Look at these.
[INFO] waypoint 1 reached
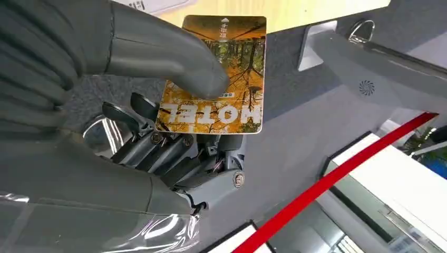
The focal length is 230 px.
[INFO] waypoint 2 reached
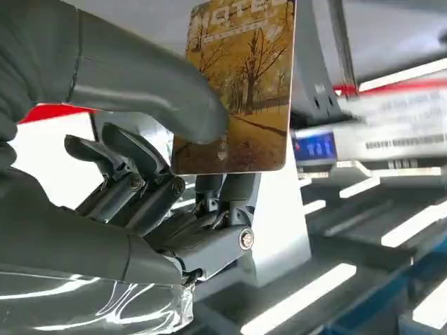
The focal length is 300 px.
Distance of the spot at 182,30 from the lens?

about 2.65 m

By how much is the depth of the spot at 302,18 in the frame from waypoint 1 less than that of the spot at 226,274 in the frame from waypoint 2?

3.71 m

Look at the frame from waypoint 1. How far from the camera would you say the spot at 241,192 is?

about 2.43 m

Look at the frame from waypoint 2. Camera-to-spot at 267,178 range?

about 4.05 m

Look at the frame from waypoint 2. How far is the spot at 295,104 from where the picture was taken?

about 1.37 m

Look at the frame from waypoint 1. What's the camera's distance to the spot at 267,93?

about 1.68 m

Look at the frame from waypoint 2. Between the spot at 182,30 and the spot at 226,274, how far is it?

about 3.07 m

